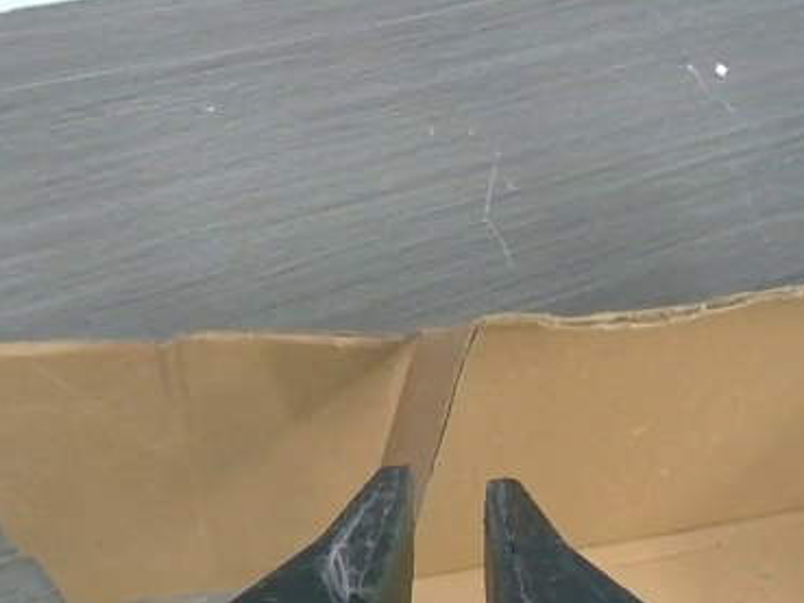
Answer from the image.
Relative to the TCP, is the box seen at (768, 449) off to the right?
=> Yes.
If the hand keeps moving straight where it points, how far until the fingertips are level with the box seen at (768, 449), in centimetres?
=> 11.6 centimetres.
